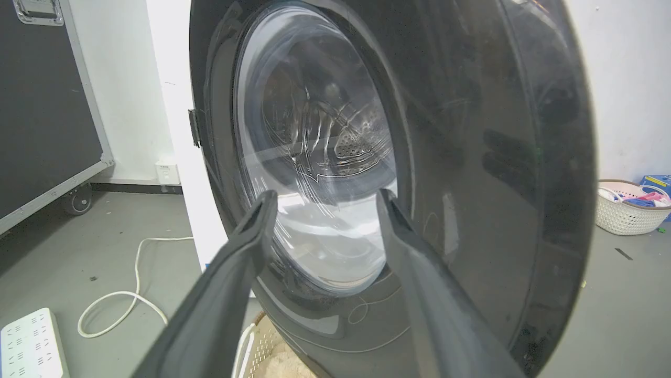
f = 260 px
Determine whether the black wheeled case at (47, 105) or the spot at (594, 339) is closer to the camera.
spot at (594, 339)
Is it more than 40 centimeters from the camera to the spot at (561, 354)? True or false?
true
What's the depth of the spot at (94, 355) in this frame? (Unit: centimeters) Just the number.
52.4
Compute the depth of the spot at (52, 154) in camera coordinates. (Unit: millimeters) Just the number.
802
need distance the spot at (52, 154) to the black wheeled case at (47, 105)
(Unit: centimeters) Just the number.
15.6
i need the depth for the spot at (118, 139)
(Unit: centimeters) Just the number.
102.6
